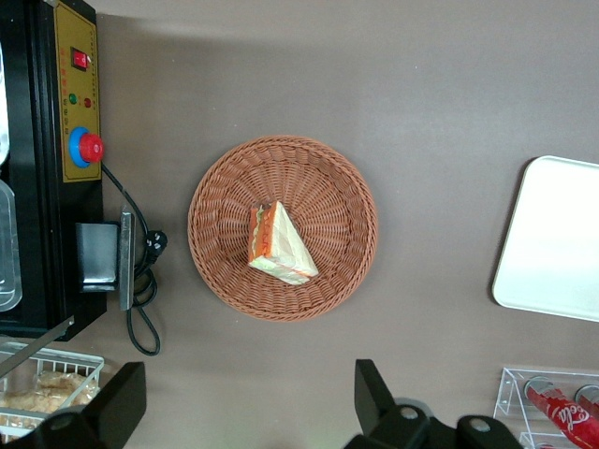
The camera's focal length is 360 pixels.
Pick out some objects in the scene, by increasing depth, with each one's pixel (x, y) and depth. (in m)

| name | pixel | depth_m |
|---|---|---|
| black machine | [51, 147] | 0.463 |
| wrapped sandwich | [276, 249] | 0.499 |
| white wire basket | [14, 423] | 0.529 |
| red soda can | [573, 420] | 0.573 |
| round wicker basket | [330, 205] | 0.592 |
| packaged bread | [51, 390] | 0.599 |
| white tray | [548, 263] | 0.626 |
| clear plastic bin | [533, 428] | 0.683 |

